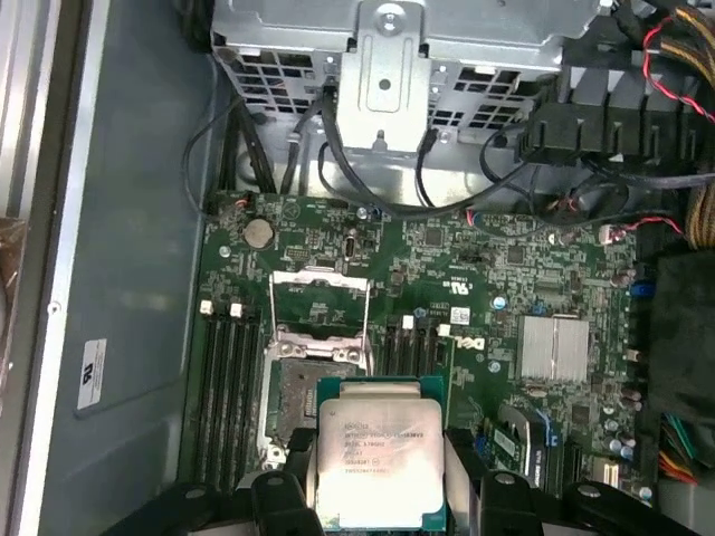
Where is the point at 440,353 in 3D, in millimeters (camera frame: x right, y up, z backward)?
(58, -54, -298)

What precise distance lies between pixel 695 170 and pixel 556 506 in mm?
226

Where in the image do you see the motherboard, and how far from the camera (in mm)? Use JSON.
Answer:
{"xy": [480, 280], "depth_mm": 309}

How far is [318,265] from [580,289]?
0.600 feet

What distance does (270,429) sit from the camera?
0.303 metres

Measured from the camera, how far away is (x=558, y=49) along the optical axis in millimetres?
238

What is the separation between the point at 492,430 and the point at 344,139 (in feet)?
0.654

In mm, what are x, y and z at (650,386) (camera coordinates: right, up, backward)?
(185, -71, -275)

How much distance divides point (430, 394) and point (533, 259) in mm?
187

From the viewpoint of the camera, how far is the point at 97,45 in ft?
0.557

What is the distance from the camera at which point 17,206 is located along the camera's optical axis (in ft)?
1.131

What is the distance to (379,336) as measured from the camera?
30.8 centimetres

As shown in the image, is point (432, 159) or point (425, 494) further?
point (432, 159)

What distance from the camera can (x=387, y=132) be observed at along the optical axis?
23.5cm

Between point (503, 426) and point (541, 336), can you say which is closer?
point (503, 426)

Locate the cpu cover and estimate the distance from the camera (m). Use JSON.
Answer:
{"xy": [325, 280], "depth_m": 0.310}

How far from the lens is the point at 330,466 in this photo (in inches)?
5.98

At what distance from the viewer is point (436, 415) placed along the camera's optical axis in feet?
0.506

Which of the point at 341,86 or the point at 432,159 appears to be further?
the point at 432,159
